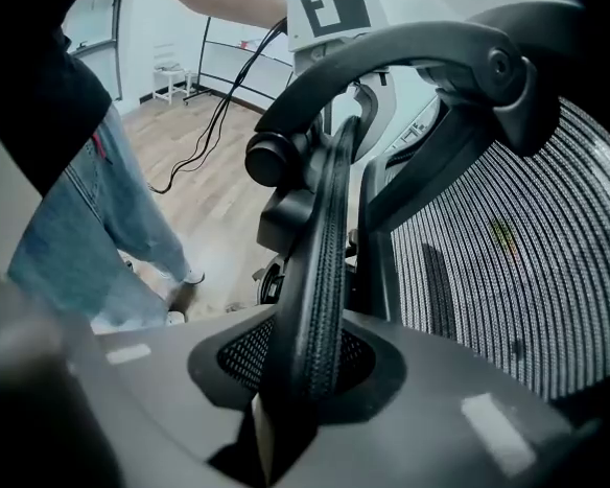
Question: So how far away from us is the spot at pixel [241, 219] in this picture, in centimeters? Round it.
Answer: Depth: 114cm.

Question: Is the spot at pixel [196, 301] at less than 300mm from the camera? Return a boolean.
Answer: false

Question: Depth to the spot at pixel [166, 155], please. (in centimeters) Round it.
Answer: Its depth is about 104cm.

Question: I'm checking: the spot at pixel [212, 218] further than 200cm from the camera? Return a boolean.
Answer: false

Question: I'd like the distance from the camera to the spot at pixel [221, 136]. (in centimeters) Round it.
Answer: Maybe 138cm.

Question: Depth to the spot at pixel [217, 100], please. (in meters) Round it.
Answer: The depth is 1.62m.

